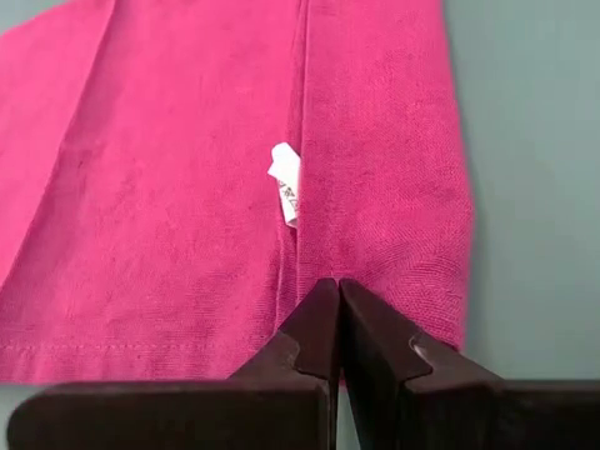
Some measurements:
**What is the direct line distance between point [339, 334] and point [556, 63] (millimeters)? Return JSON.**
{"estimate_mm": 124}

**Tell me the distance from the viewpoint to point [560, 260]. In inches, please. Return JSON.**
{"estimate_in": 4.5}

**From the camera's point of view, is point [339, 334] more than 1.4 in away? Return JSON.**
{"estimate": true}

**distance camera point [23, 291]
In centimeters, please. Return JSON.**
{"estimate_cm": 16.8}

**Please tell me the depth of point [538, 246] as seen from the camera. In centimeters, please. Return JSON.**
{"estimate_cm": 11.7}

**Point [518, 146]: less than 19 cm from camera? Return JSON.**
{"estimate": true}

